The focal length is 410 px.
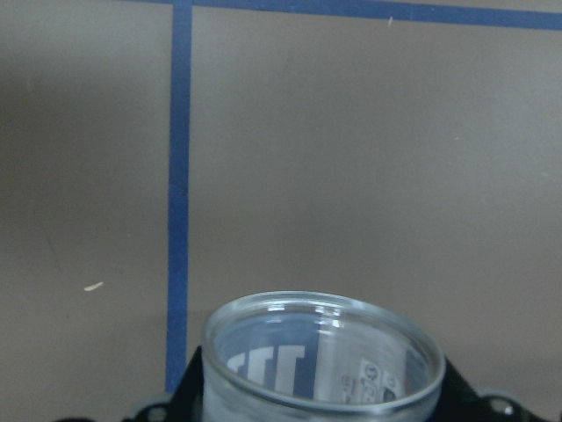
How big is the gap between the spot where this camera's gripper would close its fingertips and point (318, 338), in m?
0.051

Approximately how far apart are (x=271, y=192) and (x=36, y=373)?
0.479ft

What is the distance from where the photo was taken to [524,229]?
22.6 cm

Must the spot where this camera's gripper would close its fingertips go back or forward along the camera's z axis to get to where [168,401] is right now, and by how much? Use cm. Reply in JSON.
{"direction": "back", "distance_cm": 4.6}

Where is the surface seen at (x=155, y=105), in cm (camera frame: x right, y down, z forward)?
(-6.4, -5.4, 20.5)

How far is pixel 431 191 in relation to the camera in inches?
8.67

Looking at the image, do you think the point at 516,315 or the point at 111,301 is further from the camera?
the point at 516,315

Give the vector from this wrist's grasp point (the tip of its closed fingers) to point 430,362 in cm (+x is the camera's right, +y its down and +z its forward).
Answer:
(3.6, -0.9, -2.7)

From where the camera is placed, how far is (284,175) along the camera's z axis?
0.212 m

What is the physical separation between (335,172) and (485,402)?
13.1 cm

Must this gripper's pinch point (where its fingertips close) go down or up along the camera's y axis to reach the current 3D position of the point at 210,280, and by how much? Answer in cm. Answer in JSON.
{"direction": "up", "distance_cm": 2.3}

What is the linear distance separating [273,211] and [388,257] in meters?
0.066

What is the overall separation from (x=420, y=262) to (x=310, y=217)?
0.212ft

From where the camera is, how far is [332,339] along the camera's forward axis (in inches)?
8.26

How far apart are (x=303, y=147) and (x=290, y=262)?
60 mm

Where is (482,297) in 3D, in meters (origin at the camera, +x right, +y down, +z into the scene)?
(0.110, 0.047, 0.223)

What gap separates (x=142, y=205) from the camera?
0.205 meters

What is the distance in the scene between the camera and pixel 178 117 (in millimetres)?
206

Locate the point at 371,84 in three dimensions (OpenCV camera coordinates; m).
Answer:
(0.047, -0.068, 0.217)

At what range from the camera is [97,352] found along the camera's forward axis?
0.202 m

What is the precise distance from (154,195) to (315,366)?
4.67 inches

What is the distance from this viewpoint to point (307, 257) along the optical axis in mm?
213

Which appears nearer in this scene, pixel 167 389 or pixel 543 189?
pixel 167 389

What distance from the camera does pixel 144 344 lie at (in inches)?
8.04
